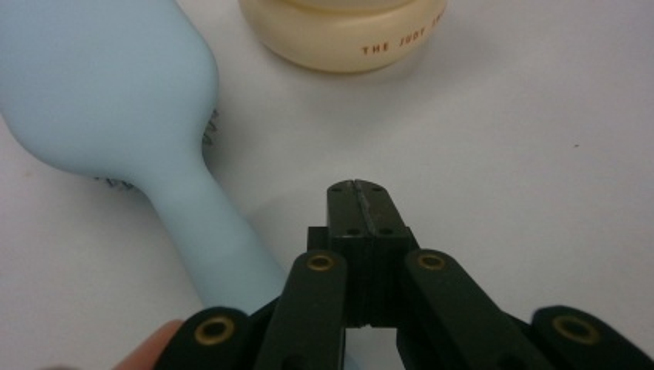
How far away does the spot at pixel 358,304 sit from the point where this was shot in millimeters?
77
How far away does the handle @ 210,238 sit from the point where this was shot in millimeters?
108
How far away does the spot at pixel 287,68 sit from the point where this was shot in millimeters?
172
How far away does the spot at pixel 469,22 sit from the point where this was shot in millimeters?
193
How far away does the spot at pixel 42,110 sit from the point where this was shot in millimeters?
110
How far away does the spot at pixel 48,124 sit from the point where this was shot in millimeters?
110
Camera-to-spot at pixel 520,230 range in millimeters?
135
